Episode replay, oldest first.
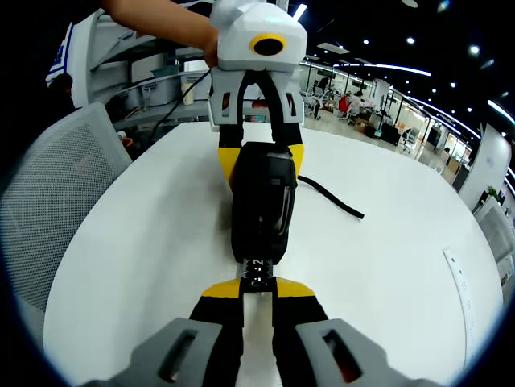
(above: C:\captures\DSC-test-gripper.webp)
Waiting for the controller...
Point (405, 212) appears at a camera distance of 8.6 inches.
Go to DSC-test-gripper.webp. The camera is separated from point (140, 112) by 36.3 inches.
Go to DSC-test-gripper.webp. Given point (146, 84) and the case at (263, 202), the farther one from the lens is point (146, 84).
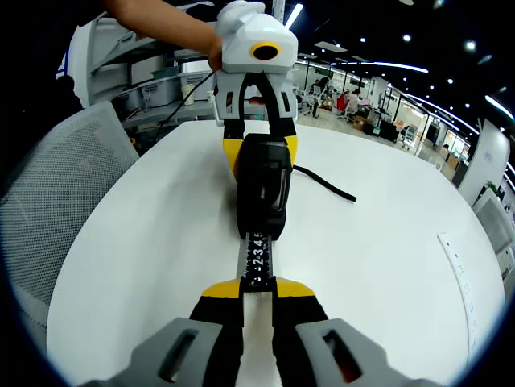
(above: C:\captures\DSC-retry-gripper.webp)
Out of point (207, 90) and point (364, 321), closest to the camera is point (364, 321).
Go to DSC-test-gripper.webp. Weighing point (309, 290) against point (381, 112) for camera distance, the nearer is point (309, 290).
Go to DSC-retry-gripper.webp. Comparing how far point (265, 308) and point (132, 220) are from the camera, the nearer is point (265, 308).
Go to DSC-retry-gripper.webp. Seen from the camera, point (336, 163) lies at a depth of 12.3 inches.
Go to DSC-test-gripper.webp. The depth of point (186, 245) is 5.9 inches.
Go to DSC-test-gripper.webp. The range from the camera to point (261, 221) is 5.0 inches.
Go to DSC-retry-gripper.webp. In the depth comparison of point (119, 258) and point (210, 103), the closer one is point (119, 258).
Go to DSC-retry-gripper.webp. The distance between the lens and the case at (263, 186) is 5.7 inches.
